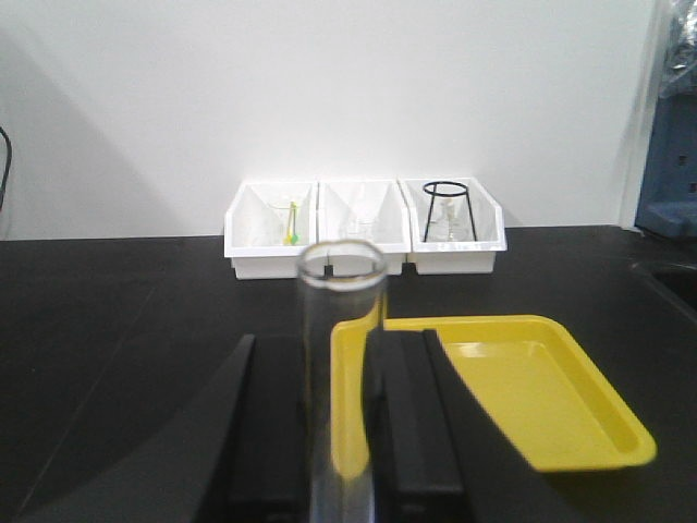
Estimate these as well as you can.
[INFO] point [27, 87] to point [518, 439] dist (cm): 99.1
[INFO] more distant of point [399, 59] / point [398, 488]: point [399, 59]
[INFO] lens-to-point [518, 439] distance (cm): 55.8
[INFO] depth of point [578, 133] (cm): 104.2
